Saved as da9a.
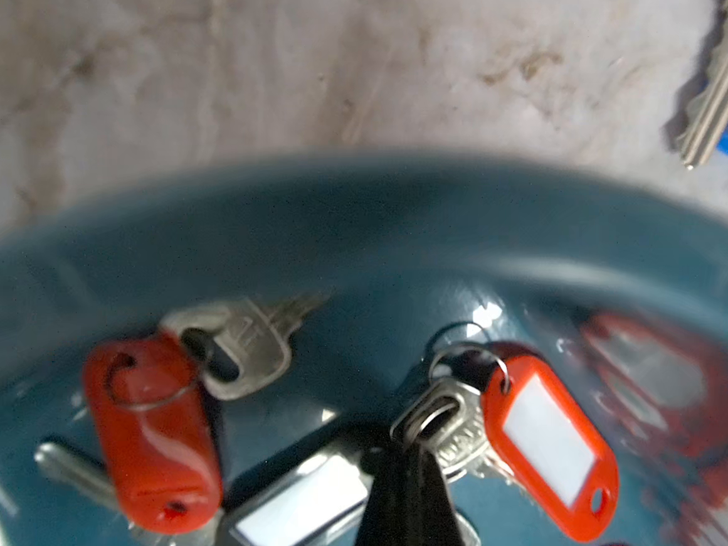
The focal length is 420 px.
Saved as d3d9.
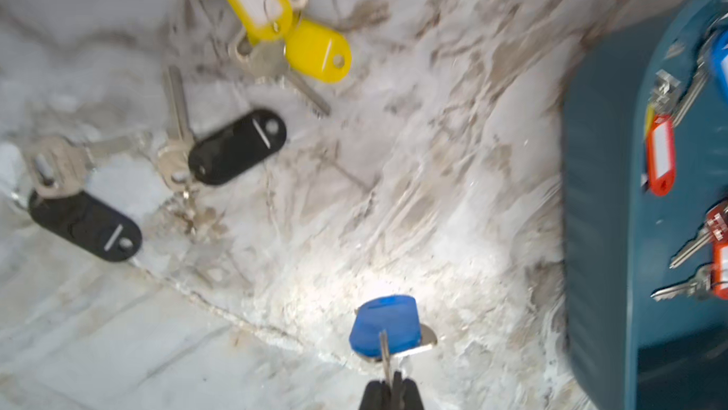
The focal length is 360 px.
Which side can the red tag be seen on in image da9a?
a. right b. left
b
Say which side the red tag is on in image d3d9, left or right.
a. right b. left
a
